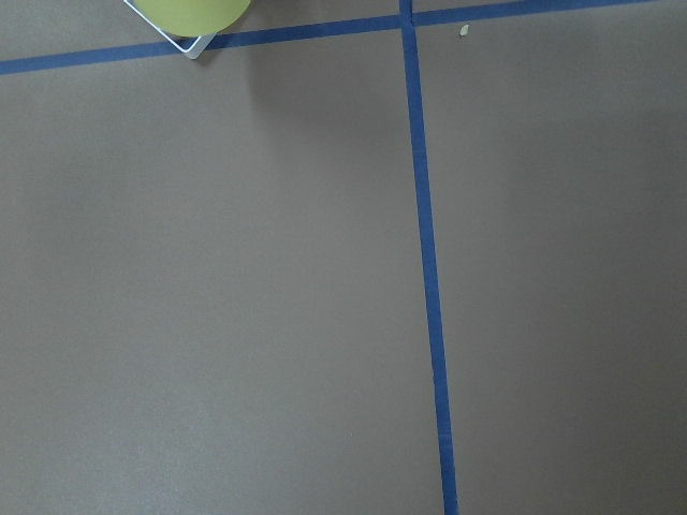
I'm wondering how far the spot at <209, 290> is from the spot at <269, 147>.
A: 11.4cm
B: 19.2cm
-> A
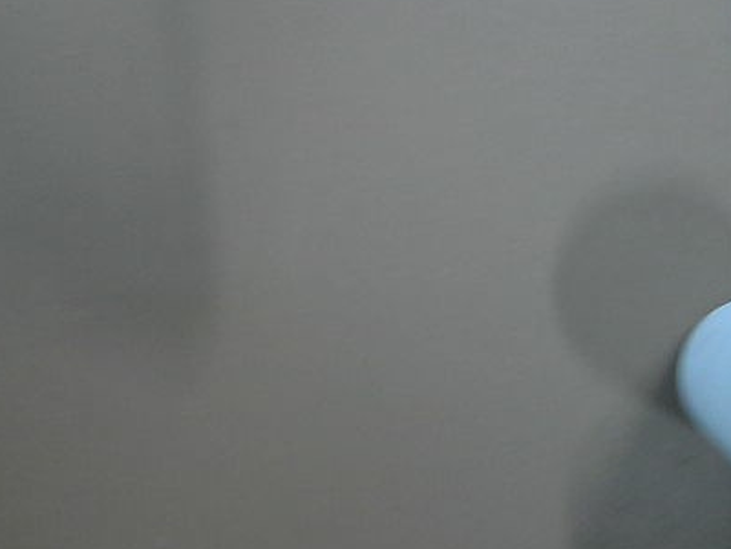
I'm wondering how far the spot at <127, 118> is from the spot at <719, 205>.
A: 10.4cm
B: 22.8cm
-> B
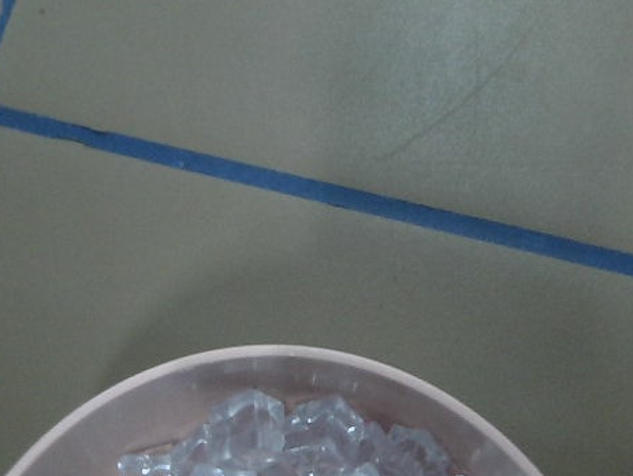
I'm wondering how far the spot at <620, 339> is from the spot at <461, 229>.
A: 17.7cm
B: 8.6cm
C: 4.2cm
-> B
